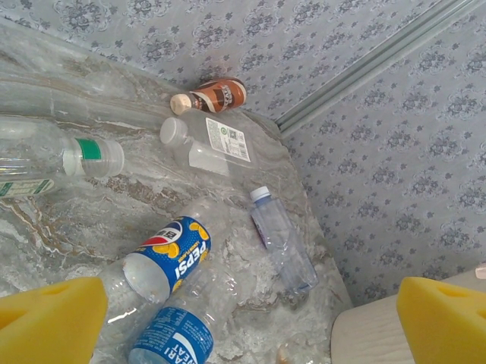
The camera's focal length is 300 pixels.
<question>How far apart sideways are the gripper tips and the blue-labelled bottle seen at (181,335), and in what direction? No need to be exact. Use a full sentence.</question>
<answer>I need to move sideways to line up with the blue-labelled bottle seen at (181,335), and the move is 59 millimeters to the left.</answer>
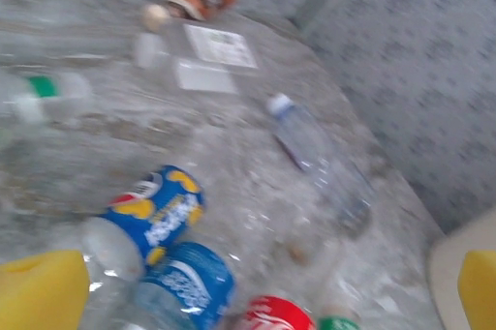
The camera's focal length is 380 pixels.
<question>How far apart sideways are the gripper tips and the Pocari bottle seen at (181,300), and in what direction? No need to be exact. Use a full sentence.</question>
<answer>I need to move sideways to line up with the Pocari bottle seen at (181,300), and the move is 59 millimeters to the left.</answer>
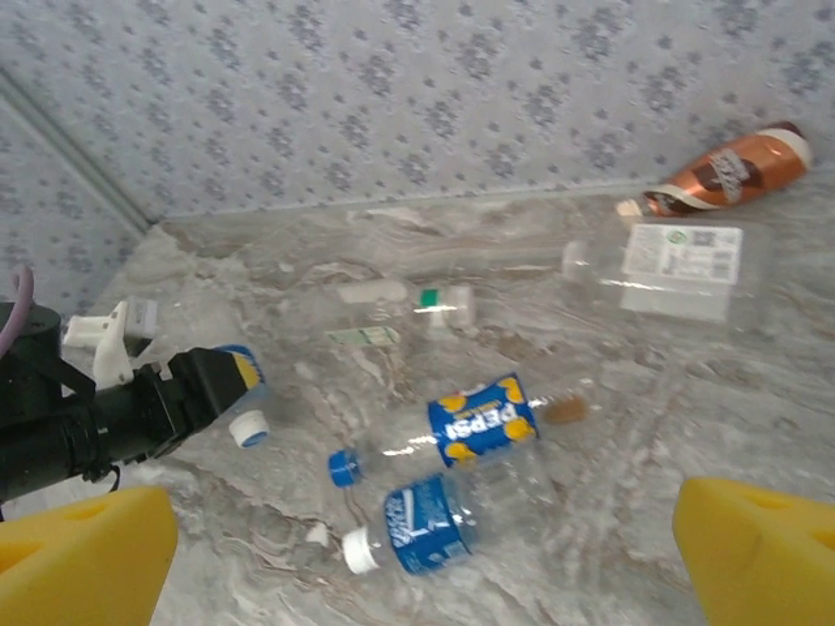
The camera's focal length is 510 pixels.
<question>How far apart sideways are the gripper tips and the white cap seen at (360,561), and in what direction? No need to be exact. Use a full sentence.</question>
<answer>I need to move sideways to line up with the white cap seen at (360,561), and the move is 43 millimeters to the left.</answer>
